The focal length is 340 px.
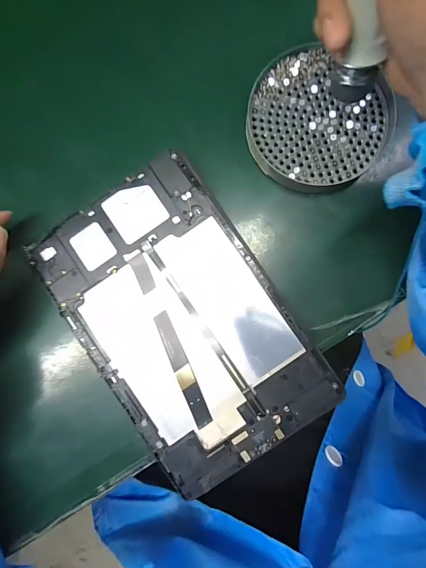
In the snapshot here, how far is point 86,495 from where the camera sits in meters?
0.29

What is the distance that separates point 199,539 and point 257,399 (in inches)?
5.53

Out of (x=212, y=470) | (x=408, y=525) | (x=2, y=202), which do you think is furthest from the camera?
(x=2, y=202)

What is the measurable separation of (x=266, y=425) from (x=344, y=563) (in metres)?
0.09

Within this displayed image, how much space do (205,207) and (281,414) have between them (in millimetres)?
174

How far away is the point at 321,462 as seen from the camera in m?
0.33

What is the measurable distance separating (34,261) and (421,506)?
0.35 m

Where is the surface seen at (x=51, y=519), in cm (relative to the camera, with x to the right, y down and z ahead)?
(-13.5, 19.6, 28.6)

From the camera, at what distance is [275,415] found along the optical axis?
26.9 centimetres

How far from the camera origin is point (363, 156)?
0.28 metres

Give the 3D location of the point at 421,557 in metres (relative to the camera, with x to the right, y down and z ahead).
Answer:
(0.123, 0.161, 0.202)

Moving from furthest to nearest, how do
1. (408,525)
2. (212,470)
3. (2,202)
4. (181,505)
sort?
(181,505) → (2,202) → (212,470) → (408,525)

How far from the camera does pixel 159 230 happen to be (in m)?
0.28

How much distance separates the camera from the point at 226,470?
267 millimetres

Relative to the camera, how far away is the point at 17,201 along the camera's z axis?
0.31m

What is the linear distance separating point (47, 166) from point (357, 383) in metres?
0.42

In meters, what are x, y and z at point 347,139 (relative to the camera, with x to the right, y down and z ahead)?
(0.110, -0.118, 0.281)

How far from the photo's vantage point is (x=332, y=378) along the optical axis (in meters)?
0.27

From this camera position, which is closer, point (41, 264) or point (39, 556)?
point (41, 264)

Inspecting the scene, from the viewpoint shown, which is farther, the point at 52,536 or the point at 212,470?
the point at 52,536

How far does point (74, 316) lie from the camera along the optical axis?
0.908 ft

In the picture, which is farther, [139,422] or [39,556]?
[39,556]
